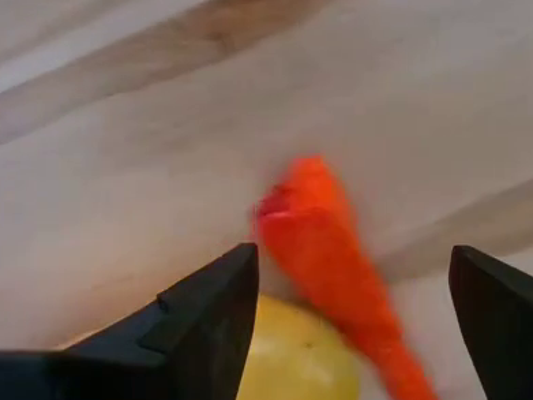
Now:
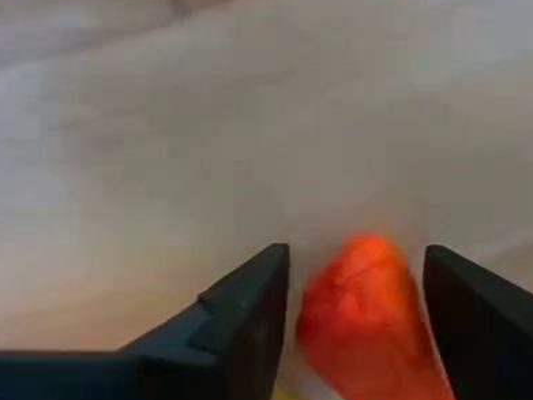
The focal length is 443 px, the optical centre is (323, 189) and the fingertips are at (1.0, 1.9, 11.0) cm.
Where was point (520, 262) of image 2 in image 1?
[460, 220]
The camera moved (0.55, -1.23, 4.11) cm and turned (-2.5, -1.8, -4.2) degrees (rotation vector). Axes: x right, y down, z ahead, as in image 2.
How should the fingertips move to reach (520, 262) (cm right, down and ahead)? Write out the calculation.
Same point in image 1: (460, 220)
Lens distortion: small
Corrected for the turn = (460, 220) rotated by (2.5, 1.8, 4.2) degrees = (473, 211)
Disparity in y = 211 - 262 = -51 px
Pixels from centre = 211 - 189 = 22 px
Depth = (focal length * move down - pixels from centre * move ahead) / disparity = (443 * (-1.23) - 22 * 4.11) / (-51) = (-544.89 - 90.42) / (-51) = -635.31 / (-51) = 12.5 cm
Right of the camera = (x - centre x) * depth / focal length = (520 - 323) * 12.5 / 443 = 5.6 cm
Down from the camera = (y - centre y) * depth / focal length = (262 - 189) * 12.5 / 443 = 2.1 cm
Offset = (right, down, depth) - fingertips = (5.6, 2.1, 12.5) - (1.0, 1.9, 11.0) = (4.6, 0.2, 1.5) cm
Is that point where the fingertips would close? maybe
